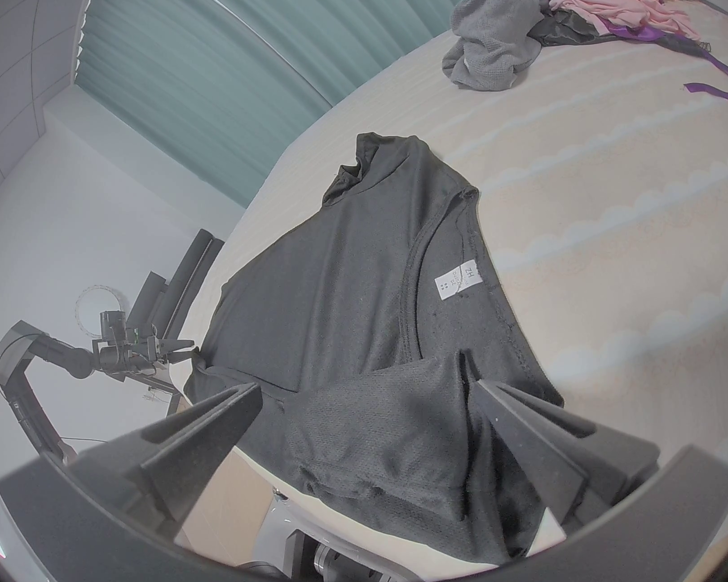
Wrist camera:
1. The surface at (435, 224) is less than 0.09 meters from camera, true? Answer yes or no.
no
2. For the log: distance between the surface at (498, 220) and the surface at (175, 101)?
2538 millimeters
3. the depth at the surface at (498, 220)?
161 millimeters
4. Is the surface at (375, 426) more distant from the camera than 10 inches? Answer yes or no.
no
